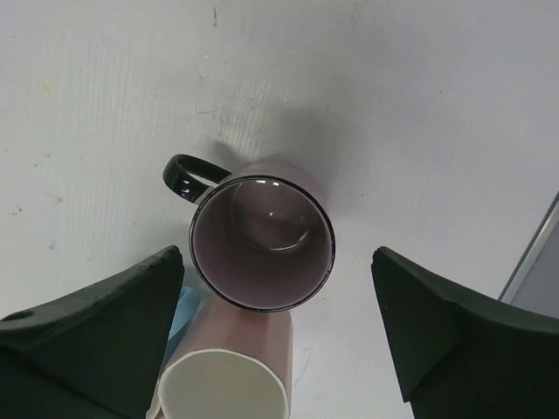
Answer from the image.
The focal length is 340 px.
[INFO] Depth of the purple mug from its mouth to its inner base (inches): 3.2
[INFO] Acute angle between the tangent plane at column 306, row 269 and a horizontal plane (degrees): 89
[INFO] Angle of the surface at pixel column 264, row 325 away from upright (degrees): 3
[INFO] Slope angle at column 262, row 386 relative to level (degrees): 7
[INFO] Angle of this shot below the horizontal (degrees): 73
